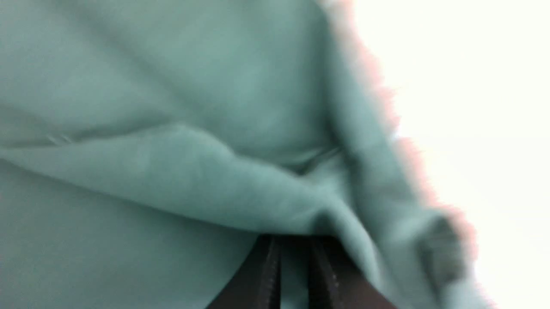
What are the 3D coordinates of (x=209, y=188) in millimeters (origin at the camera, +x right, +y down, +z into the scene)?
(-23, 8, 118)

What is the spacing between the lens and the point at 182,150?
0.119 meters

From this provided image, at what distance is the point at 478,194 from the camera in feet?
0.385

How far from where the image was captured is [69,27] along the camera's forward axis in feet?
0.397

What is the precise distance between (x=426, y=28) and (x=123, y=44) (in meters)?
0.095

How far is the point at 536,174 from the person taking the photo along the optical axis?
0.117m

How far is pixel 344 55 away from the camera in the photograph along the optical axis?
0.121 meters

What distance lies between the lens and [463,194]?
0.385 feet

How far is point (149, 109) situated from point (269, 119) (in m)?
0.038

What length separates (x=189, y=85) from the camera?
0.123 metres

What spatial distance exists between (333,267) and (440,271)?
1.62 inches

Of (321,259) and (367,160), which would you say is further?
(367,160)

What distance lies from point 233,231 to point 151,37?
0.066m

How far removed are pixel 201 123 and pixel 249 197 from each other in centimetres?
2.9

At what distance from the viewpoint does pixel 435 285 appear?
115mm

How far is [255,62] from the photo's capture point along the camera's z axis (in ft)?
0.408

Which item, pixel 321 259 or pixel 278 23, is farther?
pixel 278 23

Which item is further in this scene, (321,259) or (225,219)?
(225,219)

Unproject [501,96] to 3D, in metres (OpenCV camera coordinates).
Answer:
(0.067, -0.020, 0.121)

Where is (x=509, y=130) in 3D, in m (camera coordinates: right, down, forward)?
(0.069, -0.010, 0.120)

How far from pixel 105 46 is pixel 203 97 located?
0.112 feet
